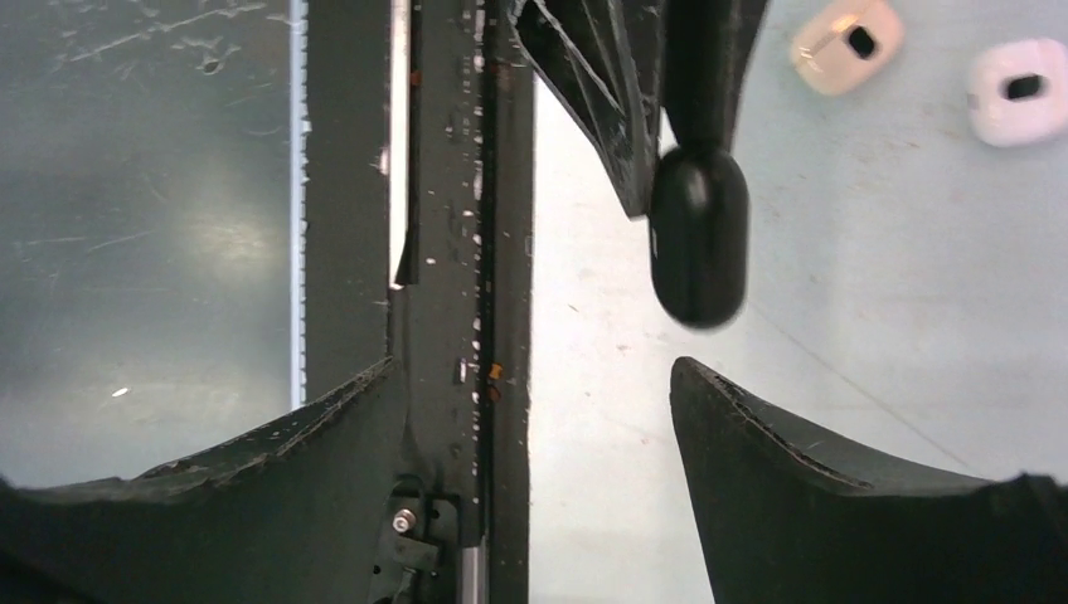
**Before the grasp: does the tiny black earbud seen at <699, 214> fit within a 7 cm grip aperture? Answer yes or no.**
yes

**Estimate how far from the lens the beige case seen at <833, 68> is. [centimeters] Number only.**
29.4

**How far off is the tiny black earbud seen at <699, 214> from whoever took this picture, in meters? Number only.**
0.166

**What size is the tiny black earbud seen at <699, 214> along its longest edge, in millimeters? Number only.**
58

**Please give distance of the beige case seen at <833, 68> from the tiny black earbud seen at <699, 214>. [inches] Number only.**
7.8

